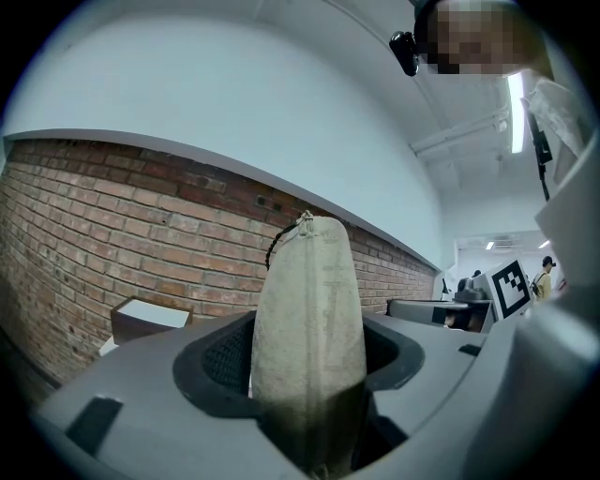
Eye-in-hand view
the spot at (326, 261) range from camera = 9.4 cm
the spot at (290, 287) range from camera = 8.7 cm
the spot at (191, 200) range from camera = 44.3 cm
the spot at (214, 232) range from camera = 48.4 cm
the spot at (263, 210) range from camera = 58.2 cm
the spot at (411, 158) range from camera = 121.0 cm
